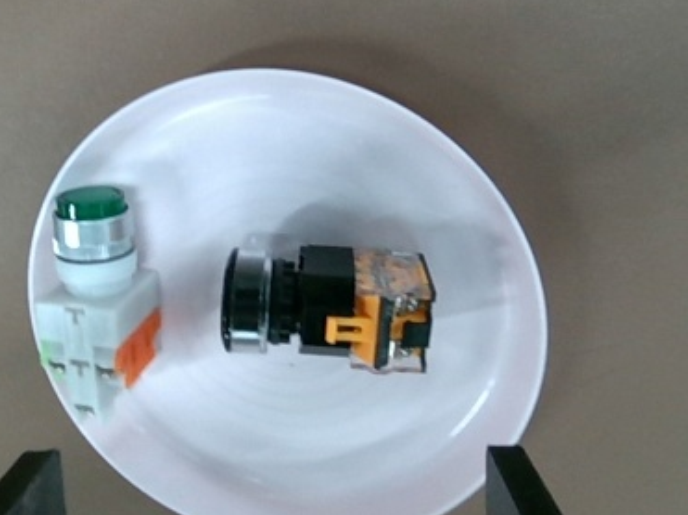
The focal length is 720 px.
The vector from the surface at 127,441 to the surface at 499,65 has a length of 20 centimetres.
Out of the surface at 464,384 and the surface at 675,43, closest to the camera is the surface at 675,43.
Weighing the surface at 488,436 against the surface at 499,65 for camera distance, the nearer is the surface at 499,65.
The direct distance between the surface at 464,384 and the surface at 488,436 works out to 2 centimetres.
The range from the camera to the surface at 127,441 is 29 centimetres.
